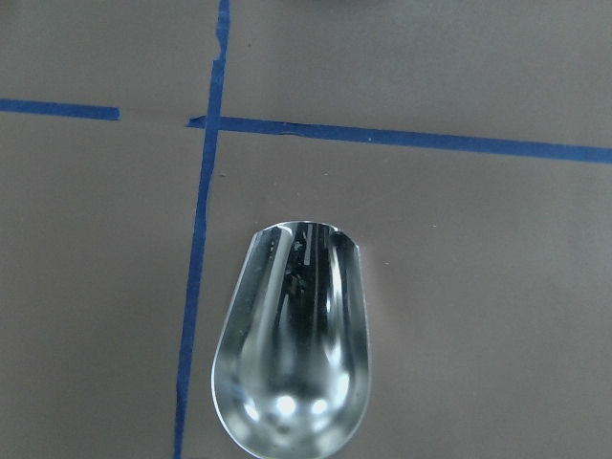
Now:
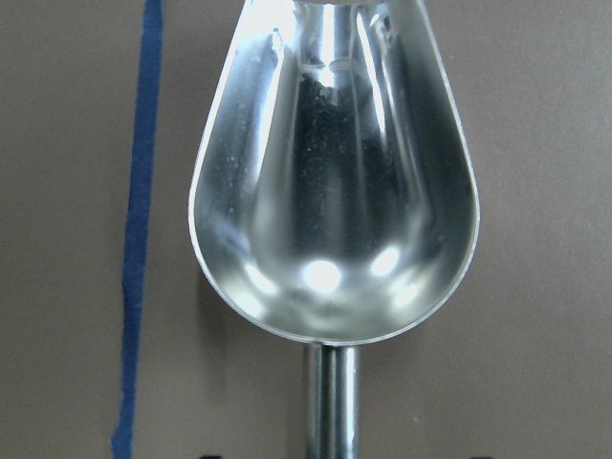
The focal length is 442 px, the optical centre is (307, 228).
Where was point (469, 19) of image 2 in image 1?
[402, 237]
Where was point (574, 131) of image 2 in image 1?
[465, 318]
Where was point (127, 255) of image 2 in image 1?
[180, 369]
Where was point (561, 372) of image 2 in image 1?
out of view
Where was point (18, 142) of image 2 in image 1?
[119, 294]
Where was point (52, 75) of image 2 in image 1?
[139, 254]
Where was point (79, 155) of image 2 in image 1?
[154, 306]
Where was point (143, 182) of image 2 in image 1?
[191, 326]
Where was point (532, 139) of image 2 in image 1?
[436, 321]
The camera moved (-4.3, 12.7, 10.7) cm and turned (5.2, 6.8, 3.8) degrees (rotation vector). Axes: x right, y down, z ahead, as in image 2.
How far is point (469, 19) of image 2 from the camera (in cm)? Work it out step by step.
In image 1: (402, 237)
Lens distortion: small
Corrected for the turn = (402, 237) rotated by (-5.2, -6.8, -3.8) degrees = (350, 272)
Parallax in y = 272 - 19 = 253 px
Pixels from centre = 272 - 228 = 44 px
Depth = (focal length · move down - pixels from centre · move ahead) / parallax = (442 · 12.7 - 44 · 10.7) / 253 = (5613.4 - 470.8) / 253 = 5142.6 / 253 = 20.3 cm
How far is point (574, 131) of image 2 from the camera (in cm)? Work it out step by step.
In image 1: (465, 318)
Lens distortion: small
Corrected for the turn = (465, 318) rotated by (-5.2, -6.8, -3.8) degrees = (417, 348)
Parallax in y = 348 - 131 = 217 px
Pixels from centre = 348 - 228 = 120 px
Depth = (focal length · move down - pixels from centre · move ahead) / parallax = (442 · 12.7 - 120 · 10.7) / 217 = (5613.4 - 1284) / 217 = 4329.4 / 217 = 20.0 cm
